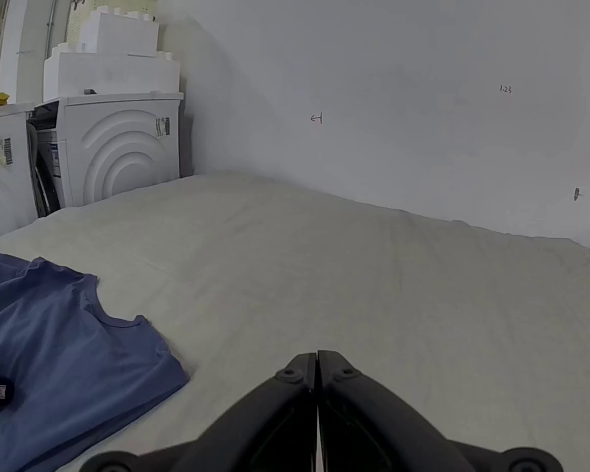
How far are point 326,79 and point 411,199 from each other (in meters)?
0.53

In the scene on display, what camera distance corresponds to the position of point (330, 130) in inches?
39.91

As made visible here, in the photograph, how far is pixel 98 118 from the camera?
79.8cm

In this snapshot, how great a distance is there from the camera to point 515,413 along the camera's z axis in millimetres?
222

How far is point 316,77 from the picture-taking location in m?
0.97

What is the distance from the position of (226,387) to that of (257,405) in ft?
0.80

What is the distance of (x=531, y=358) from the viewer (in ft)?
0.96

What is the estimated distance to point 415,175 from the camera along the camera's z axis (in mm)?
927

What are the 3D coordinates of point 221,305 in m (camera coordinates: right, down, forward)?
(-0.106, 0.098, 0.403)

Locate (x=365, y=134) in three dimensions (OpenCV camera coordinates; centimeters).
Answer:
(24.4, -35.6, 96.0)

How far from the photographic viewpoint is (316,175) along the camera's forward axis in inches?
43.11

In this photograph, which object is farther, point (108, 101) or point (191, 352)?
point (108, 101)

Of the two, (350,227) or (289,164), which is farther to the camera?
(289,164)

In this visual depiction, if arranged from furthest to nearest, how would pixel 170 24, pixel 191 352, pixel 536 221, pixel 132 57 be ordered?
1. pixel 170 24
2. pixel 132 57
3. pixel 536 221
4. pixel 191 352

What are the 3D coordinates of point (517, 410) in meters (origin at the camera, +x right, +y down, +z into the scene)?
(0.244, 0.202, 0.225)

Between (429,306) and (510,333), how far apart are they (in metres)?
0.14

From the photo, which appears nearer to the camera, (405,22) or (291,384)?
(291,384)

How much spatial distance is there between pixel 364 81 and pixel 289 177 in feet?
1.53

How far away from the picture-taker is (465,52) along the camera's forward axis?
28.02 inches

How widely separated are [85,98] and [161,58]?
44.0 cm

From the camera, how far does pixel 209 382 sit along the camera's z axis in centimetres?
28.2

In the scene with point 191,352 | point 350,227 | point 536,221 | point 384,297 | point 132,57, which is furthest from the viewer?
point 132,57

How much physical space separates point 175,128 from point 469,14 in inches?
47.95
